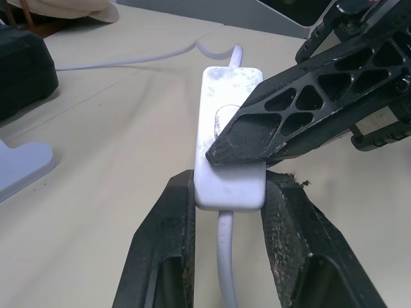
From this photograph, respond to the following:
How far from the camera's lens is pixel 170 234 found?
6.2cm

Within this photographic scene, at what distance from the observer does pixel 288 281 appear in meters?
0.065

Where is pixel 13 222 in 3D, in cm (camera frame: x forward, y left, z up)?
(18.5, 14.3, -5.1)

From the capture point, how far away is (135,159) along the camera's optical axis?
241 millimetres

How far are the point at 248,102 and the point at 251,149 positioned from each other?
0.017 m

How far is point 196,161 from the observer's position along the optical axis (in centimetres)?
9.0

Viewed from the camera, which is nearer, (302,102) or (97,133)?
(302,102)

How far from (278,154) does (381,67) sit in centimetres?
4.9

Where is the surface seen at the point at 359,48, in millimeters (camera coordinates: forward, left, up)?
(85, -52, 37)

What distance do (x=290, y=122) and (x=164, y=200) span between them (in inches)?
1.82

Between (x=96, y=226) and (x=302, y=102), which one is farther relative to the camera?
(x=96, y=226)

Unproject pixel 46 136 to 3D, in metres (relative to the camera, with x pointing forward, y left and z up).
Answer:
(0.261, 0.167, 0.020)

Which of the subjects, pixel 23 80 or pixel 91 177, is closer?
pixel 91 177

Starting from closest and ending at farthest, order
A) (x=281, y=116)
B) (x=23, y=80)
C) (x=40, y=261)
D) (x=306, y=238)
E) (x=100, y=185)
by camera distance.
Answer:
(x=306, y=238) < (x=281, y=116) < (x=40, y=261) < (x=100, y=185) < (x=23, y=80)

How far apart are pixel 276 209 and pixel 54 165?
22.4 cm

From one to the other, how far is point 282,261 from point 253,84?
6.2cm

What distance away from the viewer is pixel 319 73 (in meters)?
0.083

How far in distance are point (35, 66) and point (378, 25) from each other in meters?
0.341

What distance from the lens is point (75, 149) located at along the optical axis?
0.817ft

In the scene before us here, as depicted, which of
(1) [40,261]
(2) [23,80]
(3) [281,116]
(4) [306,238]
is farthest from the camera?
(2) [23,80]

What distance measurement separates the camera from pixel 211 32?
1.780 ft

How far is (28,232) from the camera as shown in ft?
0.593

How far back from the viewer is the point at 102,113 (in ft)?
0.974
